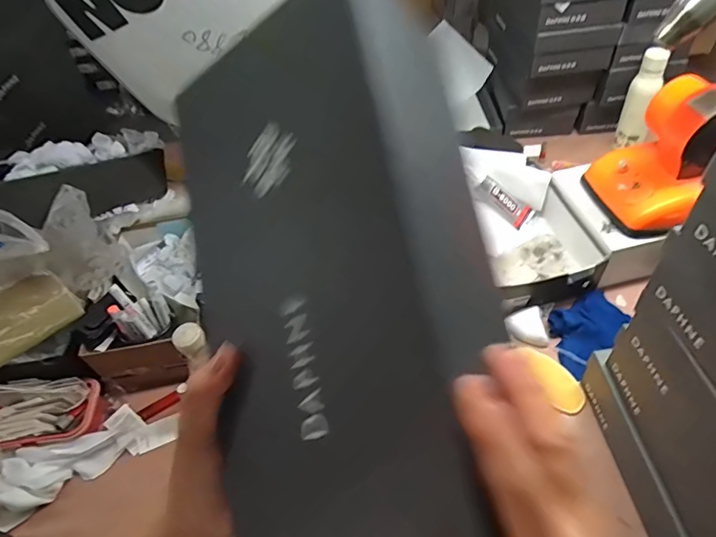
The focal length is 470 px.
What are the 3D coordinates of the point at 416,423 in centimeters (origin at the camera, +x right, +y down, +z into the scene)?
(5.7, 14.7, 44.8)

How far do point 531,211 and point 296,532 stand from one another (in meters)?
0.77

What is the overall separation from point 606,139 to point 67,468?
1260 millimetres

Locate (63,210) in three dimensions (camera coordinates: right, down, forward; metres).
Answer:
(-0.423, -0.083, 0.718)

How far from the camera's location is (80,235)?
2.512 ft

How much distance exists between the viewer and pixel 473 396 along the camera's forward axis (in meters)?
0.19

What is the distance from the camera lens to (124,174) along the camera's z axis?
0.82 meters

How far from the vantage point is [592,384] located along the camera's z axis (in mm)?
701

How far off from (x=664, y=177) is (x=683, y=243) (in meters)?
0.41

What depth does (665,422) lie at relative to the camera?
564 mm

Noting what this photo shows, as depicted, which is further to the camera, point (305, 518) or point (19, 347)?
point (19, 347)

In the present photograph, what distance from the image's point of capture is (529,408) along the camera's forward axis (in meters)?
0.21

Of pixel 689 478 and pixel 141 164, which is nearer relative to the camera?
pixel 689 478

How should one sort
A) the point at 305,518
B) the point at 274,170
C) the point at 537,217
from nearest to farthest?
1. the point at 274,170
2. the point at 305,518
3. the point at 537,217

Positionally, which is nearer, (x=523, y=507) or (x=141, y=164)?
(x=523, y=507)

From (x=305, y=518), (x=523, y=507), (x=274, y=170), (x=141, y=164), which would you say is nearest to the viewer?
(x=523, y=507)

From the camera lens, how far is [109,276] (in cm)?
85.4

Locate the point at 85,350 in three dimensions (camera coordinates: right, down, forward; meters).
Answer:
(-0.406, 0.124, 0.745)

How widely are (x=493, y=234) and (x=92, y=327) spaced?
74.0cm

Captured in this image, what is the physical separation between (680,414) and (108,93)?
2.56 metres

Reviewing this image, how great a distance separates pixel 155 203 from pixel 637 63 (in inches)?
40.86

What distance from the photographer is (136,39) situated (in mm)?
684

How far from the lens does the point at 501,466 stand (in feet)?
0.59
